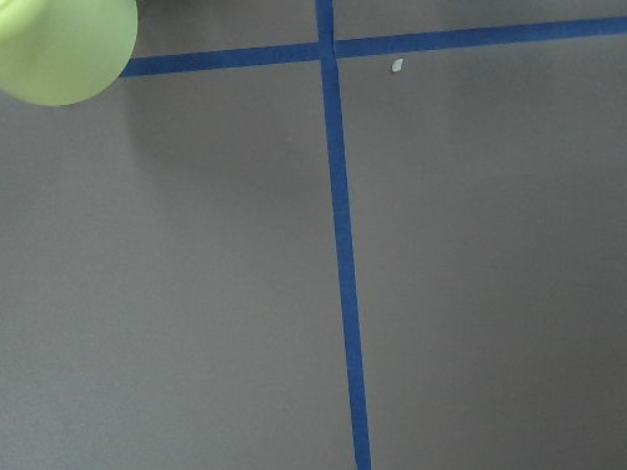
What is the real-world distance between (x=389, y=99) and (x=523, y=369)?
0.186 m

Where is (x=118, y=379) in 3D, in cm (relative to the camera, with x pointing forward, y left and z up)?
(34.7, 11.9, -8.8)

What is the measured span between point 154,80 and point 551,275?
26.4 centimetres

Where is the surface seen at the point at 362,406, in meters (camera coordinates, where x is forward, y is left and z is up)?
(0.360, -0.031, -0.107)

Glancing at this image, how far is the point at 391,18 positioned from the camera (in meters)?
0.339

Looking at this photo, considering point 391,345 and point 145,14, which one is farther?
point 391,345

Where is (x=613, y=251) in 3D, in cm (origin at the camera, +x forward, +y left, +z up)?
(36.1, -18.4, -1.0)

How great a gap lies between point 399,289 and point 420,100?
112mm

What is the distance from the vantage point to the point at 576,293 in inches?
14.25

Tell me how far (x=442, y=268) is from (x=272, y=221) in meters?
0.107

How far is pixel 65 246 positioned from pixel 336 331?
169 mm

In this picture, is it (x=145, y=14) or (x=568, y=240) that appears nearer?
(x=145, y=14)

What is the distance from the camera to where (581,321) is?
36.4cm

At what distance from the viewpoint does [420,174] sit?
34.9cm

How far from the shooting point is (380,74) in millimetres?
342

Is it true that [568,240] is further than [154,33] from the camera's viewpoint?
Yes

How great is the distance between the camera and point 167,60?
1.092 ft

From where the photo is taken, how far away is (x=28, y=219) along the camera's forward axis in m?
0.334

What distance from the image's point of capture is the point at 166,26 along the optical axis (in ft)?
1.086

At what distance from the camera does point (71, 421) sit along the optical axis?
0.347m

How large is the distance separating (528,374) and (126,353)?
249 mm
